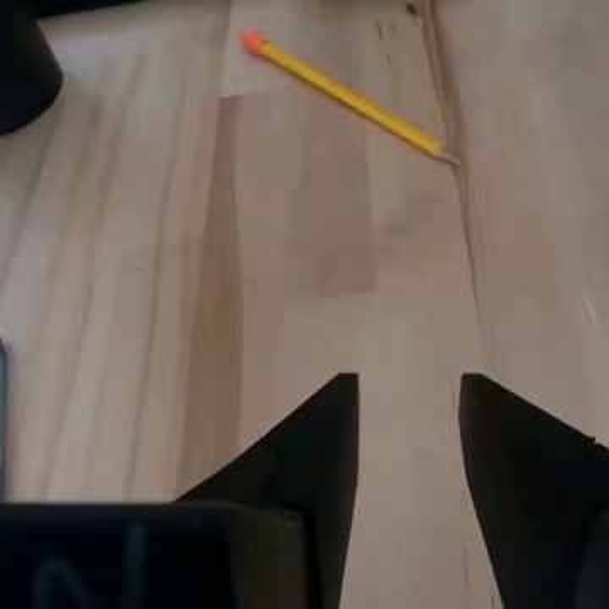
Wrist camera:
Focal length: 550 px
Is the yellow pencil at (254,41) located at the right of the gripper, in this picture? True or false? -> False.
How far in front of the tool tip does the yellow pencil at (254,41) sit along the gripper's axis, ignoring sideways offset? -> 30.3 centimetres.
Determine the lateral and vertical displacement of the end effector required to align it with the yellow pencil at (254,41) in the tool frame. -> 8.7 centimetres left / 9.9 centimetres up.
